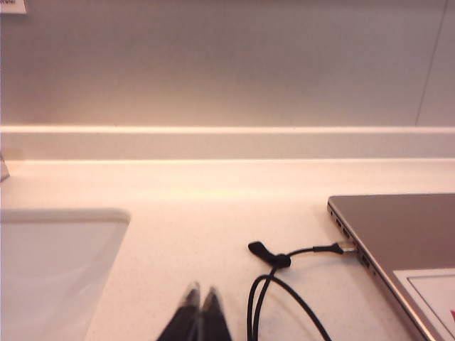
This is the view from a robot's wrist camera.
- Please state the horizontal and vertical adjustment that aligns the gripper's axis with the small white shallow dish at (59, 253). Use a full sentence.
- Aligning the claw with the small white shallow dish at (59, 253) in the gripper's frame takes 16.0 centimetres left and 14.1 centimetres down.
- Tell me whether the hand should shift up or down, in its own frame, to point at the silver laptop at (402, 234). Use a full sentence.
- To aim directly at the silver laptop at (402, 234), the end effector must shift, in its own frame, down.
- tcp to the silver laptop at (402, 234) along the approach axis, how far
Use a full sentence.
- Measured along the approach axis, the fingertips are short of the silver laptop at (402, 234) by 17.8 centimetres.
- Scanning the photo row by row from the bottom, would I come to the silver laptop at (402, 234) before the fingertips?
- No.
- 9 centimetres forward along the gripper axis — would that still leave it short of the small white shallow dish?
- yes
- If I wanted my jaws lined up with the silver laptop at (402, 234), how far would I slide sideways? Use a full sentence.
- Seen from the wrist camera, the silver laptop at (402, 234) is offset from the fingertips by 16.8 centimetres right.
